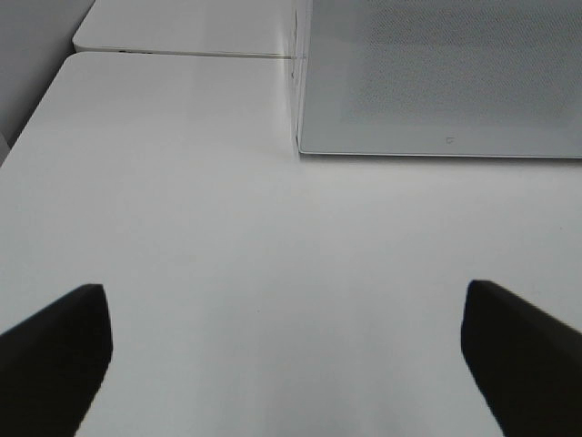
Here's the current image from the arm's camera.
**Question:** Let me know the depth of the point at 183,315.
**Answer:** 38.2 centimeters

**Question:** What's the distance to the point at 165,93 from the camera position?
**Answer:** 60.6 centimeters

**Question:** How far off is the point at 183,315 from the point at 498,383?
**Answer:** 31.5 centimeters

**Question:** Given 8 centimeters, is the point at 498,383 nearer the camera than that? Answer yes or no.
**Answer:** No

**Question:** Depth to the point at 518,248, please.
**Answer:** 43.9 centimeters

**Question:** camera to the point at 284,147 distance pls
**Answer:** 53.6 centimeters

